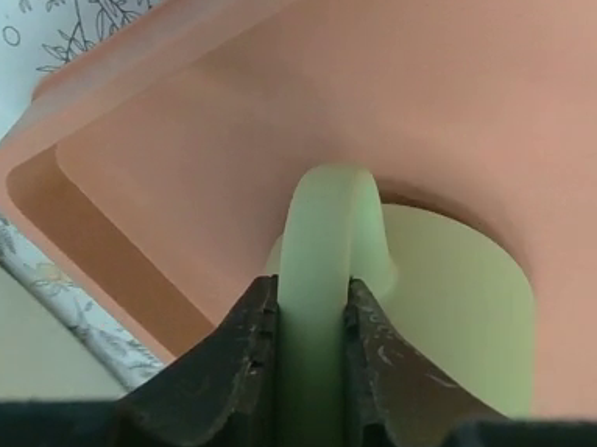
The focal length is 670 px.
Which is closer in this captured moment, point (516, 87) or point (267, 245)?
point (516, 87)

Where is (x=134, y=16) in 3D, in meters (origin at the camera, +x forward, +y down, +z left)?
(0.192, -0.059, 0.047)

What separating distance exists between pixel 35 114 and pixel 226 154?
0.175 ft

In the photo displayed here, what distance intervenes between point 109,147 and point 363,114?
80mm

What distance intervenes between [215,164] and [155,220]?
3.6cm

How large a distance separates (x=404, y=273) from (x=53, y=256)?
11.3cm

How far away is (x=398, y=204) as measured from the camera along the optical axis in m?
0.177

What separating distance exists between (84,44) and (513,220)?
136mm

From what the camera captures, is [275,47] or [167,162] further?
[167,162]

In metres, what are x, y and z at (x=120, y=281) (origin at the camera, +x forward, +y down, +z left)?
(0.223, 0.019, 0.058)

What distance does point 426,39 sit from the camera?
0.158m

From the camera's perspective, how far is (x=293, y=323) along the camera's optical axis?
4.69 inches

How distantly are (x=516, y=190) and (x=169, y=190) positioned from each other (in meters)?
0.105

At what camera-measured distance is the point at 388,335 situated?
0.106 m

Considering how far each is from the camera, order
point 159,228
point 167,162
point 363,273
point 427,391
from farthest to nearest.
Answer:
point 159,228 > point 167,162 > point 363,273 > point 427,391

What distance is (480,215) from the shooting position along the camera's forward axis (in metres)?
0.188

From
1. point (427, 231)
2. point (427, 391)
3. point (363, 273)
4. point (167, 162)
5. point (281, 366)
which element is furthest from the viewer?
point (167, 162)

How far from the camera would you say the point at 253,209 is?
209 millimetres

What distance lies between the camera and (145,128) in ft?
0.646

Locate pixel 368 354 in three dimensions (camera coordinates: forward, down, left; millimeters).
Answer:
(97, 19, -10)

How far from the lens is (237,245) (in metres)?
0.222

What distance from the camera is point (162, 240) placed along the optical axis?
229mm

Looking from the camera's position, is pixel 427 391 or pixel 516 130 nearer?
pixel 427 391
